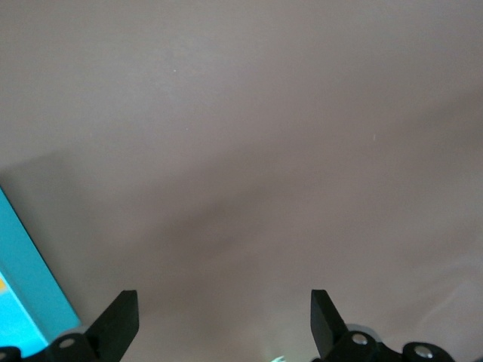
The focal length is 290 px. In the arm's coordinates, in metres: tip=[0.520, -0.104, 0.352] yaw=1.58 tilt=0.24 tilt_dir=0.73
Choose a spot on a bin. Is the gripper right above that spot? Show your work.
Bin: pixel (30, 294)
Where the gripper would land: (204, 167)
Offset right in the picture: about -0.265 m
Offset up in the picture: about -0.158 m
Picture right, in the arm's axes = (cos(yaw), sin(yaw)) = (cos(1.58), sin(1.58)) = (-0.009, 1.000)
Picture up, in the arm's axes = (-sin(yaw), cos(yaw)) = (-1.000, -0.009)
Move = offset right * picture right + offset up * picture up = -0.265 * (-0.009, 1.000) + (-0.158) * (-1.000, -0.009) = (0.160, -0.264) m
Goal = tip + move = (0.520, -0.104) + (0.160, -0.264) = (0.680, -0.368) m
Length of the move = sqrt(0.160^2 + (-0.264)^2) = 0.309 m
Lined up (within 0.02 m)? 0.309 >= 0.02, so no
